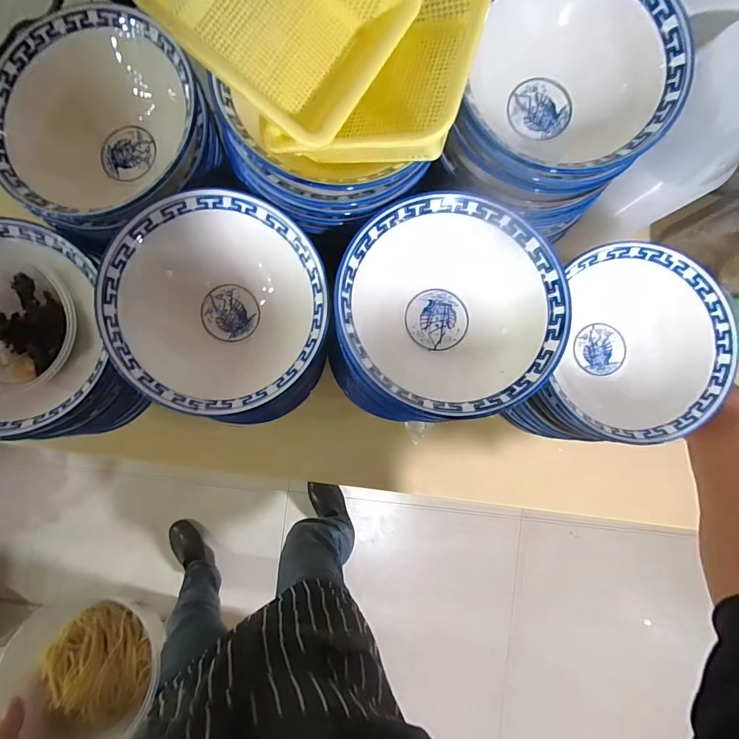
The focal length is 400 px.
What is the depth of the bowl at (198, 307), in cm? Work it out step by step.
Edges: (224, 188), (224, 422)
Actual size ≈ 22.3 cm
Size in the image = 422 - 188 = 234 px
Depth = focal length × actual size / size in the image = 400 × 22.3 / 234 = 38.1 cm
